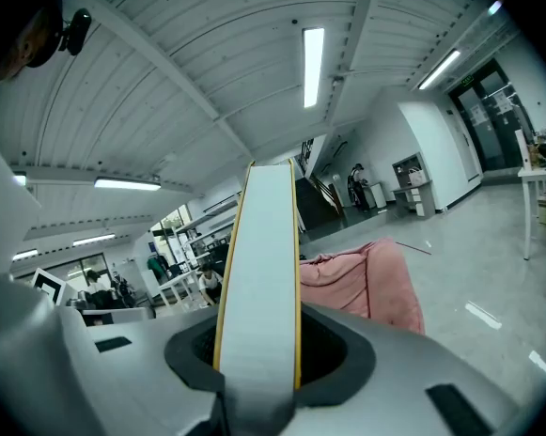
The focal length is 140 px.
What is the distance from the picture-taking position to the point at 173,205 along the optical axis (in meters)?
3.421

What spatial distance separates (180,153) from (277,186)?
2851mm

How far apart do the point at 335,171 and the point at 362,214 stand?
224.5cm

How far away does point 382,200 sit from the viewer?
3.420 meters

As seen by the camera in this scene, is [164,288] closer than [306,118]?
Yes

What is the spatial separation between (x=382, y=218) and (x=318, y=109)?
2820 millimetres

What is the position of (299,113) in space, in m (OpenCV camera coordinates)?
(0.514, -2.076, 2.468)

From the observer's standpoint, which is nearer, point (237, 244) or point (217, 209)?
point (237, 244)

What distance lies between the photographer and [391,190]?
10.149 feet

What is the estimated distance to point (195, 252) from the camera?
3.140 m

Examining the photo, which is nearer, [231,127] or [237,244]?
[237,244]

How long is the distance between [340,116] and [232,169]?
2.786 metres

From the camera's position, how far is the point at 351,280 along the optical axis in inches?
18.22

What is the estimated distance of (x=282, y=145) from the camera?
3.116 metres

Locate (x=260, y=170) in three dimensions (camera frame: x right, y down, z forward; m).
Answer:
(-0.009, -0.035, 0.104)

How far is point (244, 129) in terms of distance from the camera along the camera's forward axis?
2383 millimetres

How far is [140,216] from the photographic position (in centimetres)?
307.8

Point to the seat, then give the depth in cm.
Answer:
[367, 277], 44.0 cm
